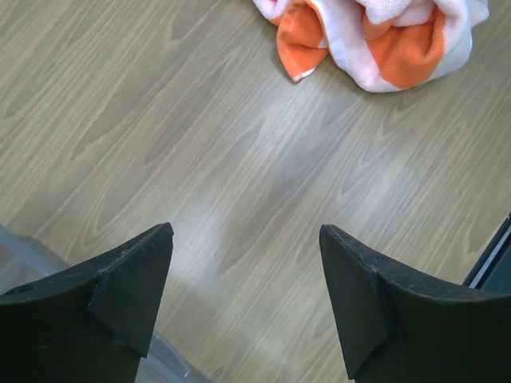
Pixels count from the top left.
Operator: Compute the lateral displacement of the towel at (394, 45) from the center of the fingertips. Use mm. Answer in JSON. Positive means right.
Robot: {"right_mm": 161}
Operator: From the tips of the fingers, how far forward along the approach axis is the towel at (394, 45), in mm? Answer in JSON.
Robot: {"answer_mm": 268}
